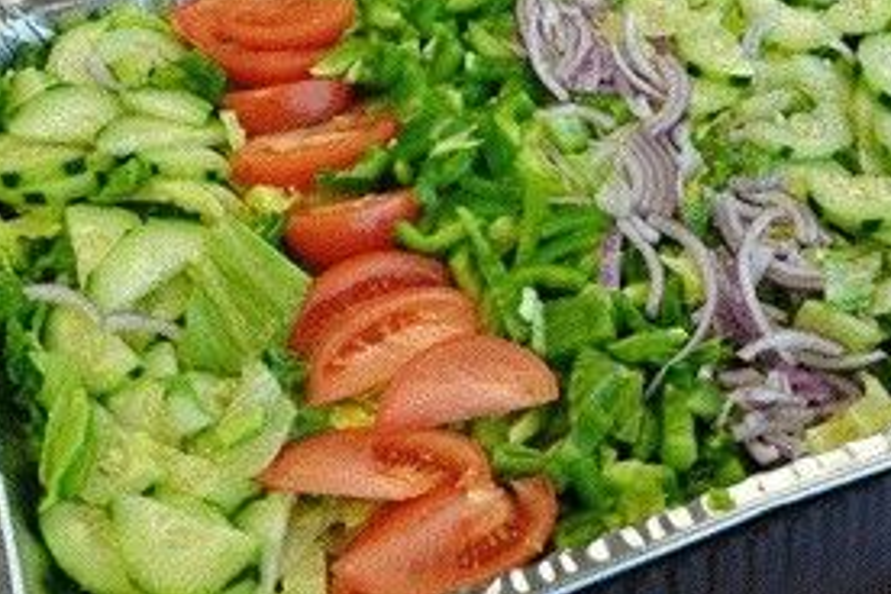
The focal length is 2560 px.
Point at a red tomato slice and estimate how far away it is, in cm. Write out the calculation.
Position in the image: (376, 463)
Edge pixels: (259, 476), (485, 460)
Size in pixels = √((485 − 259)² + (476 − 460)²) = 227 px
Actual size ≈ 7.3 cm
Depth = focal length × actual size ÷ size in pixels = 2560 × 7.3 ÷ 227 = 82.3 cm
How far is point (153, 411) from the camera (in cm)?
82.9
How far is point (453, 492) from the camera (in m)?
0.813
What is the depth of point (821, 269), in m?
0.899
